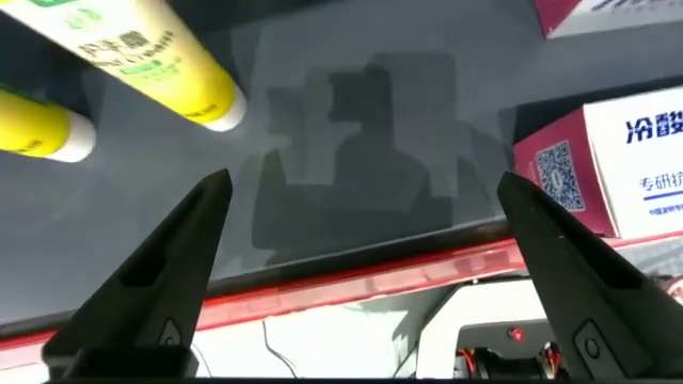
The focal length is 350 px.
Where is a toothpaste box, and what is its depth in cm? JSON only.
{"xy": [631, 149], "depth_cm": 12.2}
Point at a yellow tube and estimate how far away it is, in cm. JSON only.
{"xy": [43, 130], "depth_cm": 17.5}
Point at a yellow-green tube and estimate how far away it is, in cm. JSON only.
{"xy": [144, 62], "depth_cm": 12.6}
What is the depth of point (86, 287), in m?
0.196
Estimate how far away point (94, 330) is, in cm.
7.0
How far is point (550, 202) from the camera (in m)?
0.104
